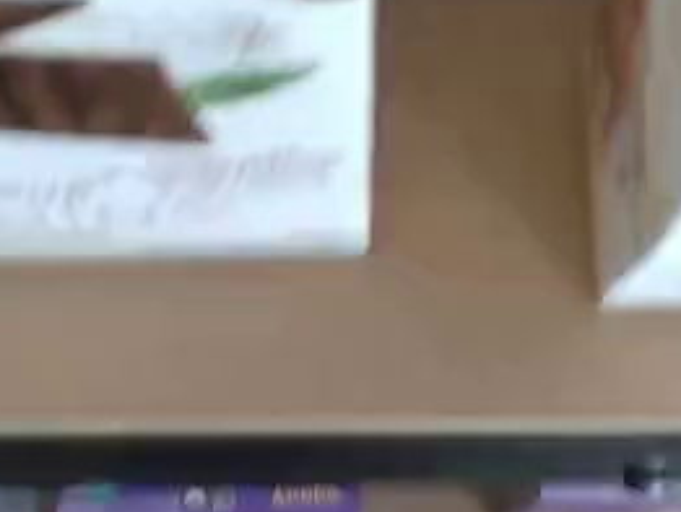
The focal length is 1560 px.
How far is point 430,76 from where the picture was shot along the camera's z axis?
279 millimetres

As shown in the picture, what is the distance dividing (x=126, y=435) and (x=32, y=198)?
0.201 feet

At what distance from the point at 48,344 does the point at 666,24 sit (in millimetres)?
120

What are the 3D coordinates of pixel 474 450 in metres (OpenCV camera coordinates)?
(0.025, 0.036, 0.290)

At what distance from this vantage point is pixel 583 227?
273 mm

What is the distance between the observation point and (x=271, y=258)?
27.2cm

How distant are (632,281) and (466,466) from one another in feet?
0.24

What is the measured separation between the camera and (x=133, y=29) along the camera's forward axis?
0.551 feet

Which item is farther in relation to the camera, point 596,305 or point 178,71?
point 596,305

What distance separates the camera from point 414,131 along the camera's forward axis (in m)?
0.28

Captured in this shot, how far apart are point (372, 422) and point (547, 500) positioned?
18.23 inches

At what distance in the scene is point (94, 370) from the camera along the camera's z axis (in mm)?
269

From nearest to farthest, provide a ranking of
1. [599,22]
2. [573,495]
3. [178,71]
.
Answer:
[178,71]
[599,22]
[573,495]

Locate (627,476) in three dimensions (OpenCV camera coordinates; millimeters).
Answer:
(58, 44, 312)

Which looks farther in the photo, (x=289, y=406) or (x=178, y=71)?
(x=289, y=406)

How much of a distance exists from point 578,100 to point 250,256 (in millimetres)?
64

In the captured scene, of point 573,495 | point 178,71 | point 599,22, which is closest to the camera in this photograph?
point 178,71

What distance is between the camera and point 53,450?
0.29 meters

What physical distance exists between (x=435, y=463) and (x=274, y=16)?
0.15 m

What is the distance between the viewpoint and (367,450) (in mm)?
288

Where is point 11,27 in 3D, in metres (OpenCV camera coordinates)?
(-0.034, -0.023, 0.166)

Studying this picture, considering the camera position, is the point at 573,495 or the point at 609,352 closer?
the point at 609,352

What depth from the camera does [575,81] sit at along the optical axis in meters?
0.28
